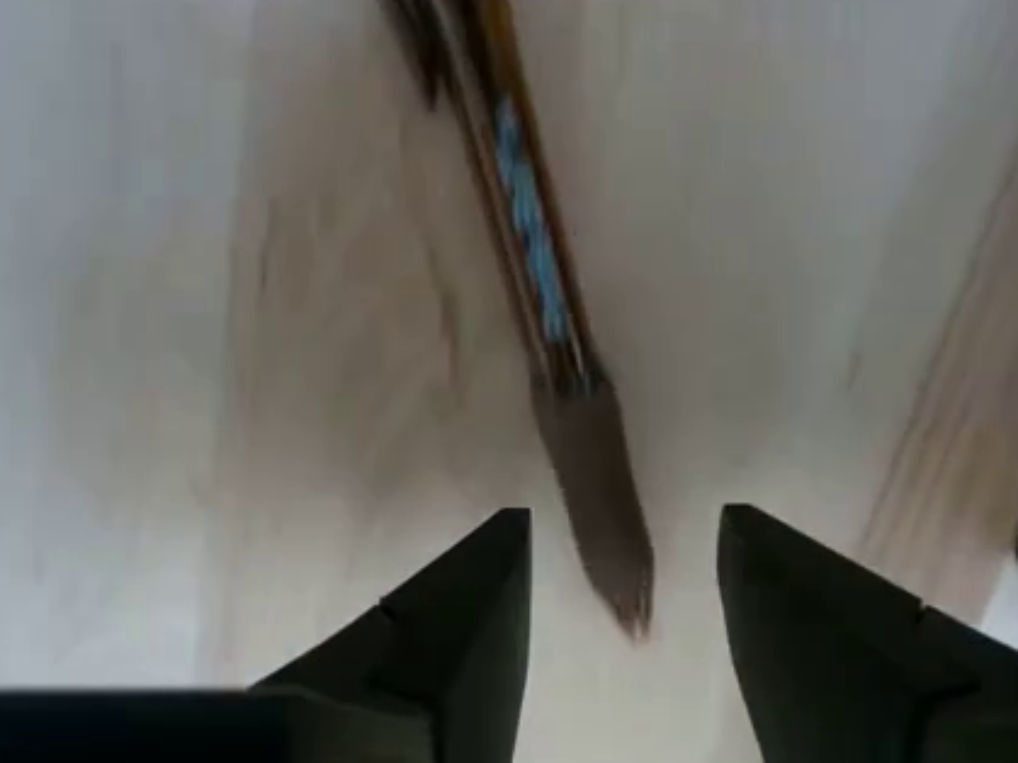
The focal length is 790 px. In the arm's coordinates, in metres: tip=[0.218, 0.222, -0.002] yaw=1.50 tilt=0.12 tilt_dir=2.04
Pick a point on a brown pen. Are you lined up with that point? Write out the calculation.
Brown pen: at (518, 232)
Going straight down, the gripper lands at: (626, 533)
Error right in the picture ≈ -0.015 m
Error up in the picture ≈ 0.043 m
Picture right, in the arm's axes = (cos(yaw), sin(yaw)) = (cos(1.50), sin(1.50)) = (0.071, 0.997)
Picture up, in the arm's axes = (-sin(yaw), cos(yaw)) = (-0.997, 0.071)
Move = error right * picture right + error up * picture up = -0.015 * (0.071, 0.997) + 0.043 * (-0.997, 0.071) = (-0.044, -0.012) m
Goal = tip + move = (0.218, 0.222) + (-0.044, -0.012) = (0.174, 0.210) m
Length of the move = sqrt((-0.044)^2 + (-0.012)^2) = 0.046 m
Lined up (within 0.02 m)? 0.046 >= 0.02, so no
